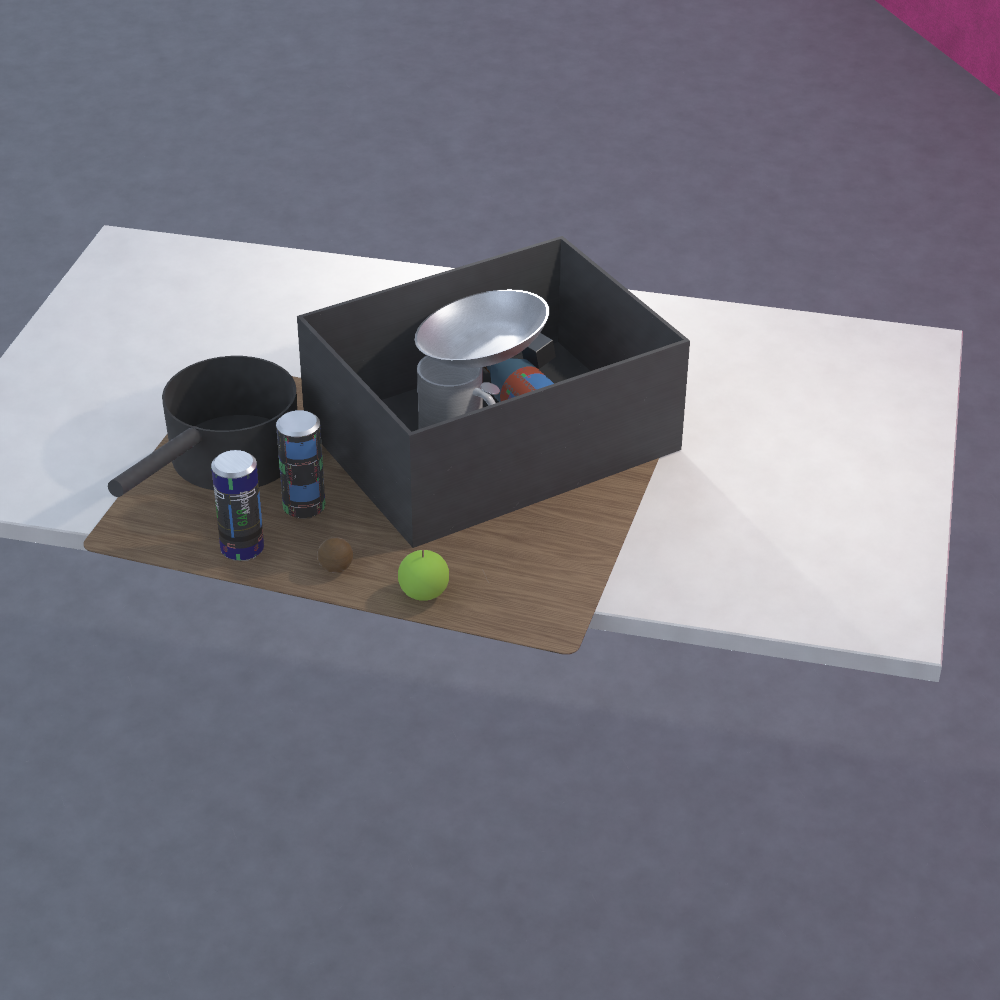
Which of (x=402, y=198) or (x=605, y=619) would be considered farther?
(x=402, y=198)

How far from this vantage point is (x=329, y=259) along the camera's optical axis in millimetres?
2862

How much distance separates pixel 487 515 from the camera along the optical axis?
2359mm

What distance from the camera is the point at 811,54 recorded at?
527.5cm

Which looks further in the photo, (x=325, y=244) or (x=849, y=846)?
(x=325, y=244)

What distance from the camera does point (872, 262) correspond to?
4395mm

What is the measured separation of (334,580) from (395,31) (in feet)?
11.217

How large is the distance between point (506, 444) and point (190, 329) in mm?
626

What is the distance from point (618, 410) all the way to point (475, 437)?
0.689 feet

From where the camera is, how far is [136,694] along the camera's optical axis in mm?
3253

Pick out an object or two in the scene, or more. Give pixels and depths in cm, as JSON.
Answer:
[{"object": "bowl", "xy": [482, 328], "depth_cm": 250.4}, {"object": "pot", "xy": [218, 407], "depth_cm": 252.0}]

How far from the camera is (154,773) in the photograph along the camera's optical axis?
3108 mm

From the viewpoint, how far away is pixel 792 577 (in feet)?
7.495

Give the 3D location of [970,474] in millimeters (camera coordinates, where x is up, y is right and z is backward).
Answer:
(50, 931, -3757)

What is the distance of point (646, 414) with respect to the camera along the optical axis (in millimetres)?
2411

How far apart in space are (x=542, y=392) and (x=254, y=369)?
0.423m

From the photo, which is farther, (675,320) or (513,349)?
(675,320)

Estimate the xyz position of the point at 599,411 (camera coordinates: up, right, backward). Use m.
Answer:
(0.110, 0.124, -2.363)
